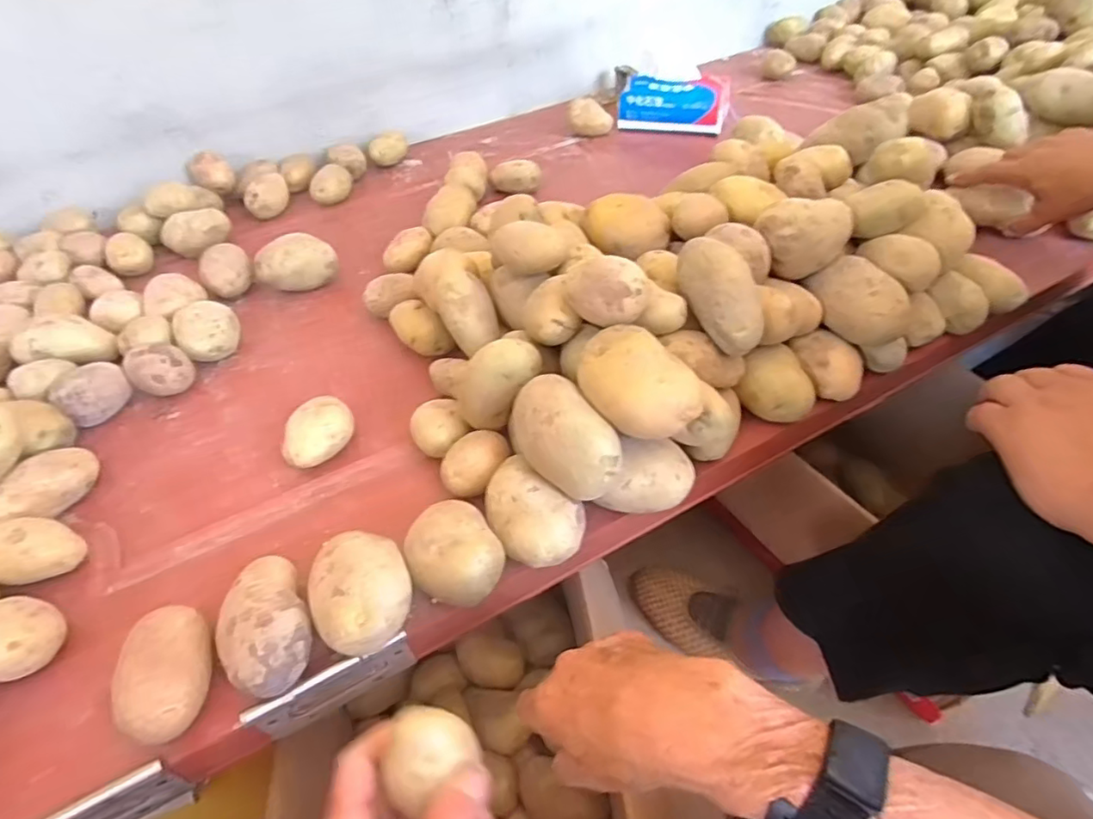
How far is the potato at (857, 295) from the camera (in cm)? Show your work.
Endpoints: (837, 259), (890, 342)
True span ≈ 8.3 cm
Apparent span = √((890 - 837)² + (342 - 259)²) = 98 px
Focal length ≈ 580 px
Depth = focal length · true span / apparent span = 580 · 8.3 / 98 = 49.1 cm
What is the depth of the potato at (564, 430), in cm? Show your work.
Endpoints: (519, 390), (610, 486)
True span ≈ 9.1 cm
Apparent span = √((610 - 519)² + (486 - 390)²) = 132 px
Depth = focal length · true span / apparent span = 580 · 9.1 / 132 = 40.0 cm
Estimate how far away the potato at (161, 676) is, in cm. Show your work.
Endpoints: (182, 605), (142, 744)
True span ≈ 8.9 cm
Apparent span = √((182 - 142)² + (744 - 605)²) = 145 px
Depth = focal length · true span / apparent span = 580 · 8.9 / 145 = 35.6 cm
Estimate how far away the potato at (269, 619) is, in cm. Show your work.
Endpoints: (263, 556), (263, 699)
True span ≈ 9.1 cm
Apparent span = 699 - 556 = 143 px
Depth = focal length · true span / apparent span = 580 · 9.1 / 143 = 36.9 cm
